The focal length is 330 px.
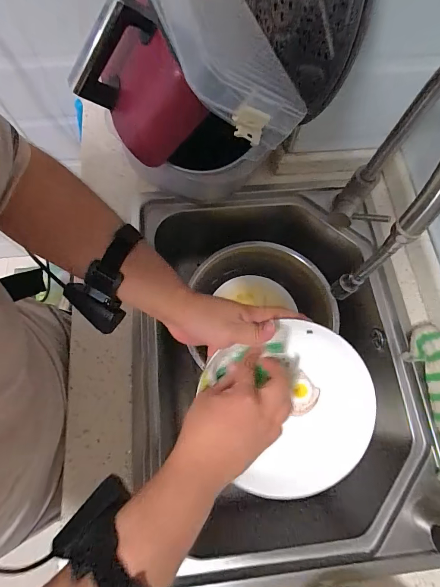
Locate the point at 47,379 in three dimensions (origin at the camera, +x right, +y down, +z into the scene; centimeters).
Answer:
(-20.7, 10.0, 40.2)

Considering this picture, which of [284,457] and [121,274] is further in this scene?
[284,457]

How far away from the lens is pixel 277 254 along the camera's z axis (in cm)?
69.2

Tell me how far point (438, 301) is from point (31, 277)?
59.5cm

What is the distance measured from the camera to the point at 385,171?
614 millimetres

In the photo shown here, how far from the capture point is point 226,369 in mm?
377

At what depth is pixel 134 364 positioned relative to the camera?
0.521 meters

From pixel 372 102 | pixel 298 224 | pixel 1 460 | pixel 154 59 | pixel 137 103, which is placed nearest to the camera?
pixel 1 460

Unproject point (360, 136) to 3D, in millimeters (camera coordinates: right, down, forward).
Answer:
(252, -286, 573)

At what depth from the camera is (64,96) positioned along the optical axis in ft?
2.267

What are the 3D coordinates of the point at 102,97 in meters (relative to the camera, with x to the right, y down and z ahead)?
(-0.169, -0.286, 0.452)

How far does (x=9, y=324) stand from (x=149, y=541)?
0.760 ft

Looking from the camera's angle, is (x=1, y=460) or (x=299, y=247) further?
(x=299, y=247)

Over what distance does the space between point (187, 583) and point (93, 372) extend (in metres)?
0.298

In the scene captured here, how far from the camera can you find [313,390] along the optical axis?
0.416 m

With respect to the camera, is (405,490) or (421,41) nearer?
(421,41)

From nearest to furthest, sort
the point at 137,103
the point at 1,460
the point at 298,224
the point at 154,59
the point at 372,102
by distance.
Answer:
the point at 1,460, the point at 154,59, the point at 137,103, the point at 372,102, the point at 298,224

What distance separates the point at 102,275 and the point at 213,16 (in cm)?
48.1

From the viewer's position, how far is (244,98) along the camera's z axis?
0.357 m

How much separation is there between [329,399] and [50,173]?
0.400 meters

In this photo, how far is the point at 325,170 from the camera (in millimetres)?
630

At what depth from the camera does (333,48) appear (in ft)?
1.206

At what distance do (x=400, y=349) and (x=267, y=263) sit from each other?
299 mm
